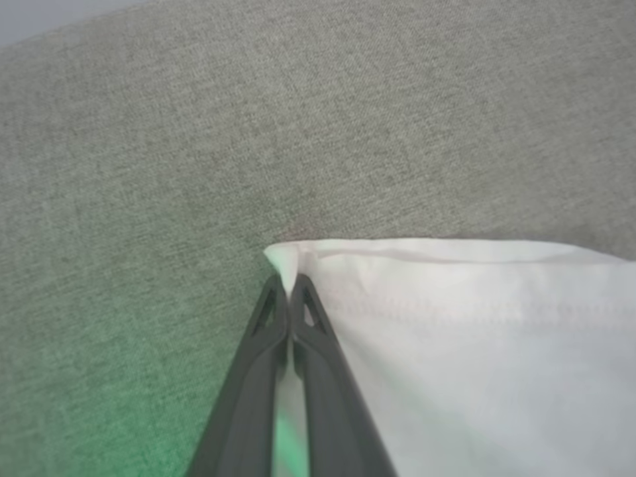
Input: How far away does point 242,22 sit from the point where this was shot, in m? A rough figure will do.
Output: roughly 0.11 meters
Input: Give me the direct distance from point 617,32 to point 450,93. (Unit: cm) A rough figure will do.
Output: roughly 8 centimeters
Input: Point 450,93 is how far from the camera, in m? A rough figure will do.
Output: roughly 0.12 meters
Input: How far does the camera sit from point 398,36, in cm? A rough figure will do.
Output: roughly 12 centimeters
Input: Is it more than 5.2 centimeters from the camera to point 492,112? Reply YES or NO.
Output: YES
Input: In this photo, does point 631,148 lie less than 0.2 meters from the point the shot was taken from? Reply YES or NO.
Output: YES
